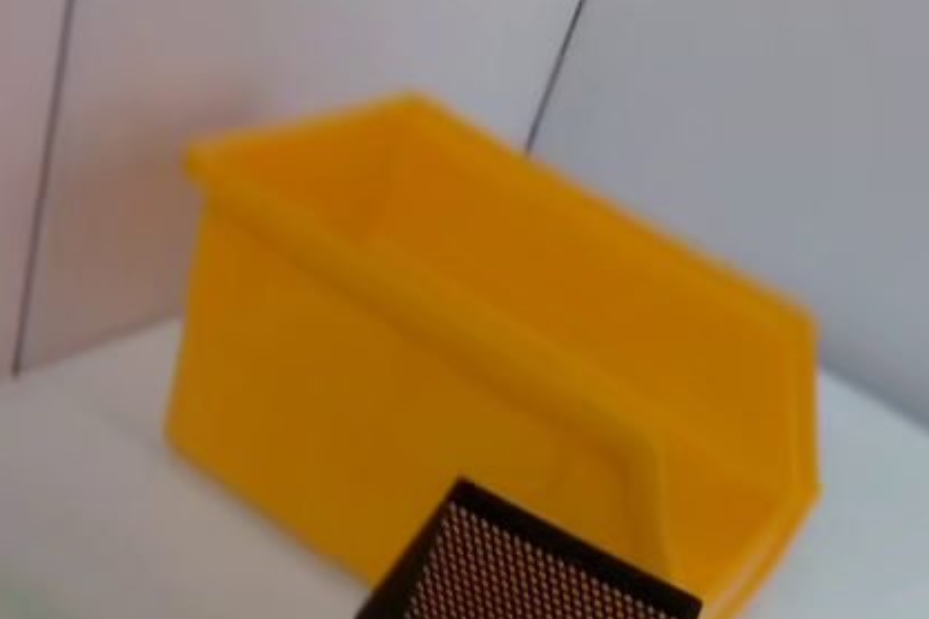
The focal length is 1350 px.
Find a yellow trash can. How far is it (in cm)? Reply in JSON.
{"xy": [422, 315], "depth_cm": 41.1}
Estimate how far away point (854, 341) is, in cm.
76.6
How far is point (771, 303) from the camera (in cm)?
48.8
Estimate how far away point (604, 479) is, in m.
0.40
